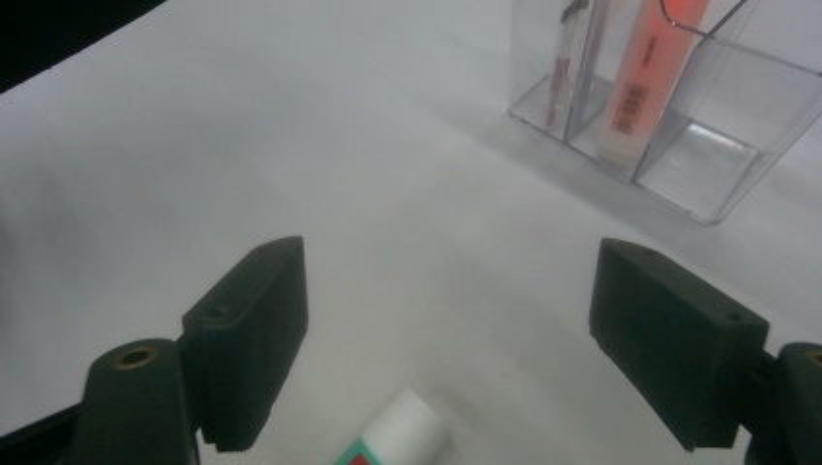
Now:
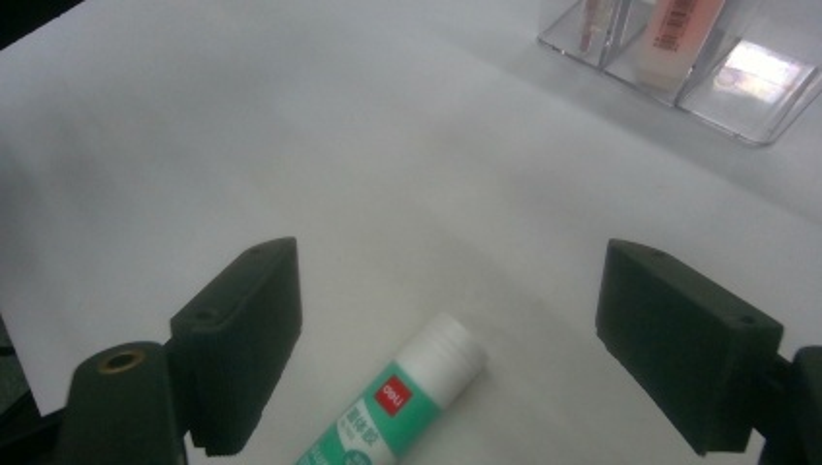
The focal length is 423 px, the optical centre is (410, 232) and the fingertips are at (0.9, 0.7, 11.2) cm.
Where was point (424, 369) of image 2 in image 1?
[390, 448]
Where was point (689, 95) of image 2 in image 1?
[646, 172]
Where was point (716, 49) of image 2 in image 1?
[670, 128]
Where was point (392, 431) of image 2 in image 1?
out of view
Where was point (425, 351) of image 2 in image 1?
[391, 429]
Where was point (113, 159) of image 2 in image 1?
[95, 215]
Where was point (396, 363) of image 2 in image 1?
[362, 441]
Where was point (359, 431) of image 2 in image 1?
out of view
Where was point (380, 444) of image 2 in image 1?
out of view
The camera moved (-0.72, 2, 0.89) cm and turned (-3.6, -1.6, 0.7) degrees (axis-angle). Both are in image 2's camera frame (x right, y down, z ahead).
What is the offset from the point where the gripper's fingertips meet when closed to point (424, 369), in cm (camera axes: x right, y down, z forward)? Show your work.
Match in image 1: (390, 448)
Lens distortion: small
With the camera's turn undone = (390, 448) rotated by (3.6, 1.6, -0.7) degrees = (405, 415)
Parallax in y = 415 − 369 = 46 px
Pixels from centre = 415 − 232 = 183 px
Depth = (focal length × move down − pixels from centre × move ahead) ÷ parallax = (423 × 2 − 183 × 0.89) ÷ 46 = (846 − 162.87) ÷ 46 = 683.13 ÷ 46 = 14.9 cm
Right of the camera = (x − centre x) × depth ÷ focal length = (424 − 410) × 14.9 ÷ 423 = 0.5 cm
Down from the camera = (y − centre y) × depth ÷ focal length = (369 − 232) × 14.9 ÷ 423 = 4.8 cm
Offset = (right, down, depth) − fingertips = (0.5, 4.8, 14.9) − (0.9, 0.7, 11.2) = (-0.4, 4.1, 3.7) cm
Between the fingers? no
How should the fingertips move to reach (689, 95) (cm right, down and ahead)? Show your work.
Match in image 1: (646, 172)
Lens distortion: small
With the camera's turn undone = (646, 172) rotated by (3.6, 1.6, -0.7) degrees = (664, 140)
Parallax in y = 140 − 95 = 45 px
Pixels from centre = 140 − 232 = -92 px
Depth = (focal length × move down − pixels from centre × move ahead) ÷ parallax = (423 × 2 − (-92) × 0.89) ÷ 45 = (846 − (-81.88)) ÷ 45 = 927.88 ÷ 45 = 20.6 cm
Right of the camera = (x − centre x) × depth ÷ focal length = (689 − 410) × 20.6 ÷ 423 = 13.6 cm
Down from the camera = (y − centre y) × depth ÷ focal length = (95 − 232) × 20.6 ÷ 423 = -6.7 cm
Offset = (right, down, depth) − fingertips = (13.6, -6.7, 20.6) − (0.9, 0.7, 11.2) = (12.7, -7.4, 9.4) cm
Between the fingers? no
